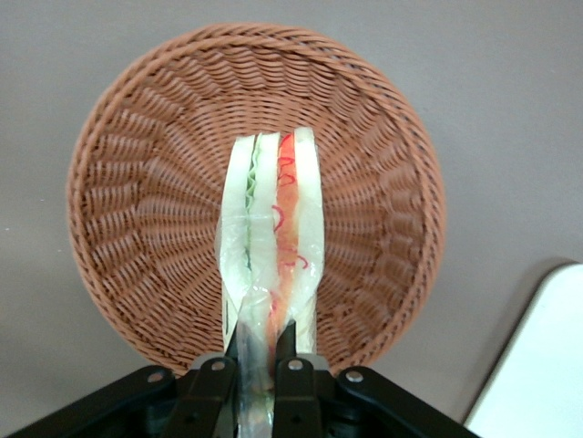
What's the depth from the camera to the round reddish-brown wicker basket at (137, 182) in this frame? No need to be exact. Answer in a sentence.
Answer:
Measured from the camera, the round reddish-brown wicker basket at (137, 182) is 12in away.
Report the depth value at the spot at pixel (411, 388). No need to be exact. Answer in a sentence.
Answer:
The picture puts the spot at pixel (411, 388) at a depth of 14in.
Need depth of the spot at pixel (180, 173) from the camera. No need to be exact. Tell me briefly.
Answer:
The spot at pixel (180, 173) sits 12in from the camera.
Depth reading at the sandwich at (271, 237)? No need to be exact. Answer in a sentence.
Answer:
The z-distance from the camera to the sandwich at (271, 237) is 6in.
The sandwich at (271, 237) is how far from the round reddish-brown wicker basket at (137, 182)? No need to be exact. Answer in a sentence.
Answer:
Taking depth into account, the round reddish-brown wicker basket at (137, 182) and the sandwich at (271, 237) are 8in apart.
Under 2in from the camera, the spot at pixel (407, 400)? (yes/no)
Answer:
no
